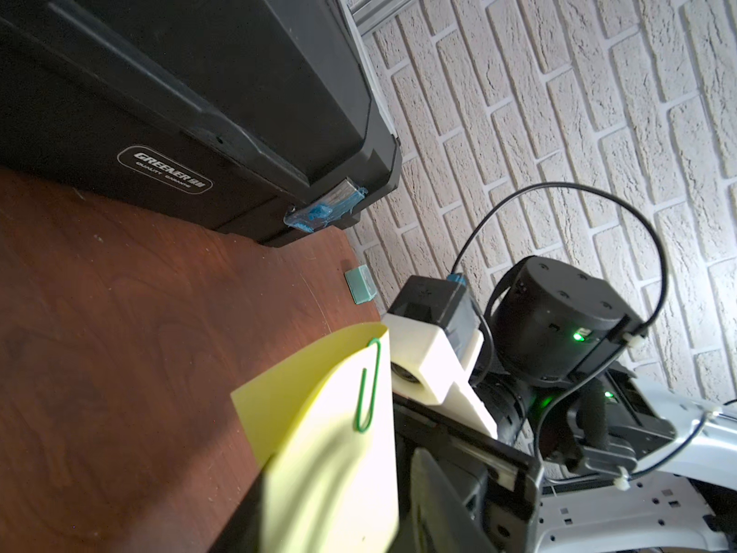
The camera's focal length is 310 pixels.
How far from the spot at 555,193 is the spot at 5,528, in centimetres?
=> 72.4cm
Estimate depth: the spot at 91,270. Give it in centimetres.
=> 18.1cm
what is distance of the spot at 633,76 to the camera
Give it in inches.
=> 21.1in
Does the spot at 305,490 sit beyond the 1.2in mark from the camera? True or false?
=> true
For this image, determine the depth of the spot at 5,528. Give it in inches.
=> 4.6in
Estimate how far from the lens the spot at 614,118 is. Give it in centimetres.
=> 55.2cm
